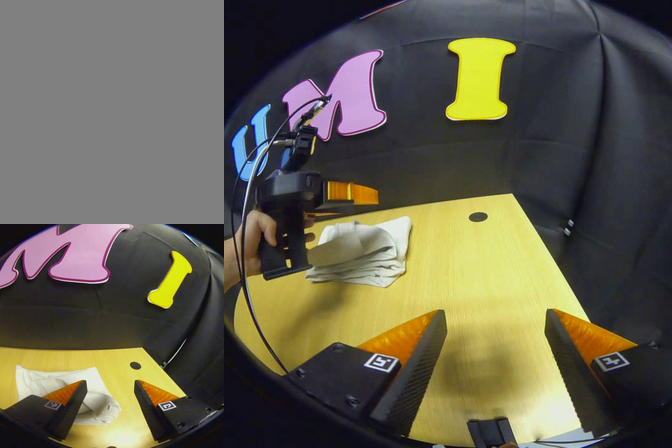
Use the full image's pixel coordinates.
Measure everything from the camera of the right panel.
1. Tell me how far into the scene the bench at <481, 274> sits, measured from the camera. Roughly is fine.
40 cm
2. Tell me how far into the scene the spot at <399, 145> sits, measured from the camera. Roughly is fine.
52 cm
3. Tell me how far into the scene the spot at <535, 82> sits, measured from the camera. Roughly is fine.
38 cm
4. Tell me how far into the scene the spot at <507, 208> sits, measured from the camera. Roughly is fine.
60 cm
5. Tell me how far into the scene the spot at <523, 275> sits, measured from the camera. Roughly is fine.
36 cm
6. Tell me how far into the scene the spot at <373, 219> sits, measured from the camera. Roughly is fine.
66 cm
